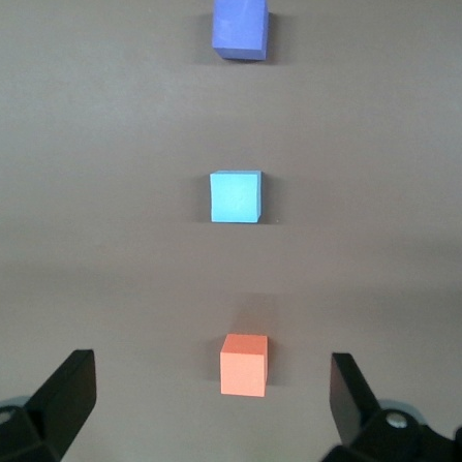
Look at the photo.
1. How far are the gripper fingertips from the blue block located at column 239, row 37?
41.1 cm.
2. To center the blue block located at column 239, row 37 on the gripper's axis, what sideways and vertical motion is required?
0.9 cm right, 23.3 cm up.
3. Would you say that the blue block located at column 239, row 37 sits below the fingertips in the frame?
No.
